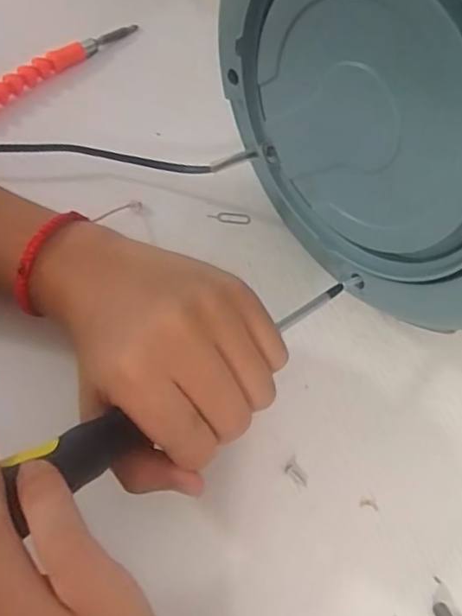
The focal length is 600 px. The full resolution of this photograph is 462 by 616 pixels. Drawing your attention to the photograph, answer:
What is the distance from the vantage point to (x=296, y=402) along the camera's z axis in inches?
13.50

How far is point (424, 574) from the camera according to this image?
30.8 centimetres

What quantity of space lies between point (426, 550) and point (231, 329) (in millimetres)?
156

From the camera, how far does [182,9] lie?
1.660 feet

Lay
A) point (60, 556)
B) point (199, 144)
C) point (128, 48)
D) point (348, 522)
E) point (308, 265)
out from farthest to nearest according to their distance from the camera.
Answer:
point (128, 48), point (199, 144), point (308, 265), point (348, 522), point (60, 556)

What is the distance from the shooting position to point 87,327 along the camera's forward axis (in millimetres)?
275

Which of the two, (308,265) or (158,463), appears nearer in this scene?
(158,463)

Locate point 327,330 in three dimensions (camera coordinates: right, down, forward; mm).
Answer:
(59, 13, 363)

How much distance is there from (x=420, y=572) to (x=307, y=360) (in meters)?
0.12

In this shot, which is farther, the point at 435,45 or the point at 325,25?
the point at 325,25

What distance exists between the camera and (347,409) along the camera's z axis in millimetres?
343

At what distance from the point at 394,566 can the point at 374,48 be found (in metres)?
0.25

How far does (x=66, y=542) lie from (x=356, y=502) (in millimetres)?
163

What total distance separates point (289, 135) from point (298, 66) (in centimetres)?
4.2

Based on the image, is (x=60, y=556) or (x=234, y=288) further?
(x=234, y=288)

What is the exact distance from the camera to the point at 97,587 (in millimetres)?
219

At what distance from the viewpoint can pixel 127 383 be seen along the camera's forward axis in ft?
0.82

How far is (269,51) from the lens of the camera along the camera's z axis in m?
0.30

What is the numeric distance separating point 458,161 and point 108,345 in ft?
0.54

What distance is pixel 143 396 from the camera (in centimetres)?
25.1

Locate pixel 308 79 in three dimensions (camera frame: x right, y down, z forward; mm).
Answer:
(39, -114, 287)

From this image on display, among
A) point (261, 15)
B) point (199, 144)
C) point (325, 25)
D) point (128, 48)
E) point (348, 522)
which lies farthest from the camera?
point (128, 48)

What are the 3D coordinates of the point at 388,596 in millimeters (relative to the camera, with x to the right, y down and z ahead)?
(77, 140, 303)
